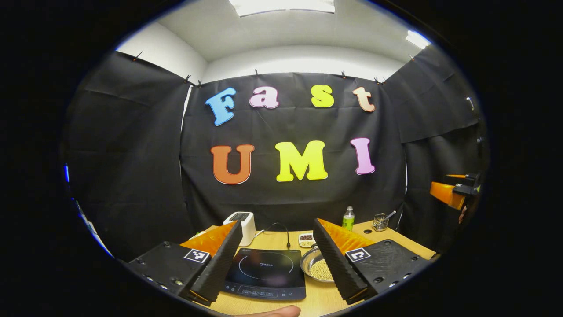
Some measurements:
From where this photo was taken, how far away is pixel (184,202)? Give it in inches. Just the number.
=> 30.9
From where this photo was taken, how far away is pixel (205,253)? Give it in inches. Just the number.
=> 2.6
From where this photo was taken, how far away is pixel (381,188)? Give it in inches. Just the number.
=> 31.1
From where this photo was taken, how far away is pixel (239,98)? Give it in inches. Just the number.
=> 37.5
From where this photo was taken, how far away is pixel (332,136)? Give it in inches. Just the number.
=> 36.1
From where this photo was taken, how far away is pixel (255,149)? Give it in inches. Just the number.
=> 36.2
